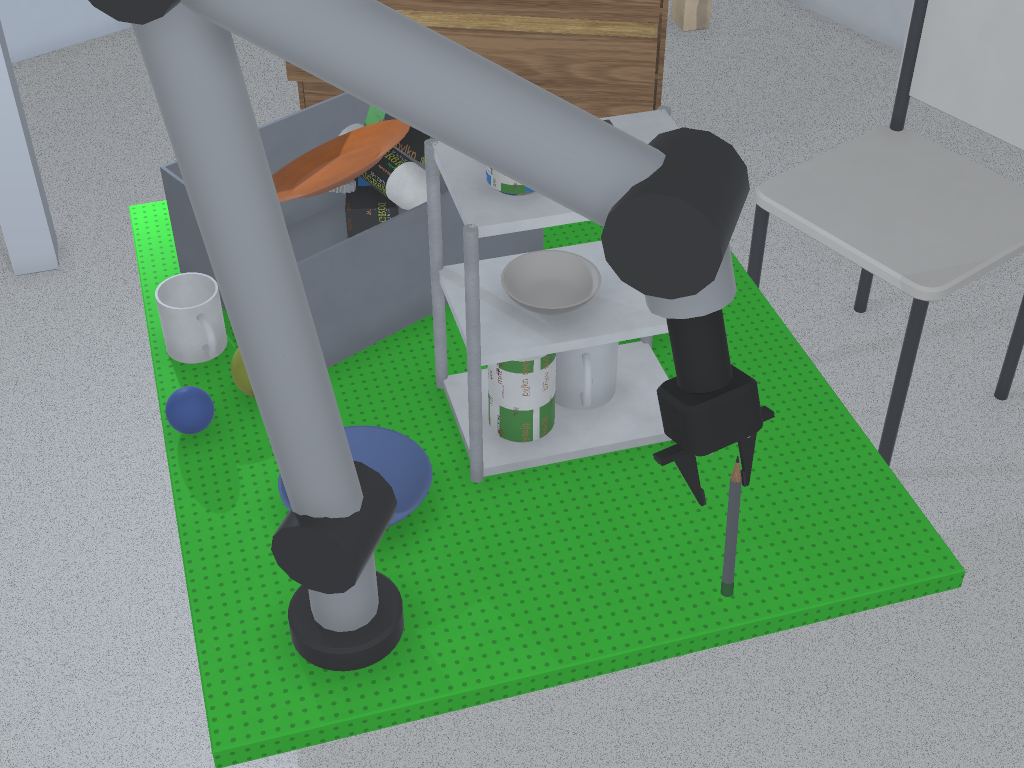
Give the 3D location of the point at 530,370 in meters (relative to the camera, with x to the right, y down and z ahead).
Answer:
(0.021, -0.015, 1.527)

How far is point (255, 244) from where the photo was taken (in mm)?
1086

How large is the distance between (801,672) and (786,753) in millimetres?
167

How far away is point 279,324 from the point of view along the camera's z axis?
1133 mm

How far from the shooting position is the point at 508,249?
6.098 ft

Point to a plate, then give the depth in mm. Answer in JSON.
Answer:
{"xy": [338, 160], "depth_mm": 1840}

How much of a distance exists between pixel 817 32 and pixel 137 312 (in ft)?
7.343

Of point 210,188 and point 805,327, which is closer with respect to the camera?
point 210,188

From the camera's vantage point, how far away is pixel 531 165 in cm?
96.9

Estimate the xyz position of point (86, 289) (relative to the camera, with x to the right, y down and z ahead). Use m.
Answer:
(-0.974, -0.216, 3.144)

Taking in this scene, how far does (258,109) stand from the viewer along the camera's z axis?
3.781 m

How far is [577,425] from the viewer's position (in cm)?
162.6

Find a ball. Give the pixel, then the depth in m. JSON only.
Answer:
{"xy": [189, 410], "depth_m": 1.597}

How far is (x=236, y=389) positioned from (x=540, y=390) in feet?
1.312

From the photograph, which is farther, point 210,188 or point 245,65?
point 245,65

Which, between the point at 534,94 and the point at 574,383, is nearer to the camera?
the point at 534,94

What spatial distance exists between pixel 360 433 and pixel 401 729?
2.648 feet

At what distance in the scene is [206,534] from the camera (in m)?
1.510

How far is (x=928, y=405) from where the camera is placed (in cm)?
283.0
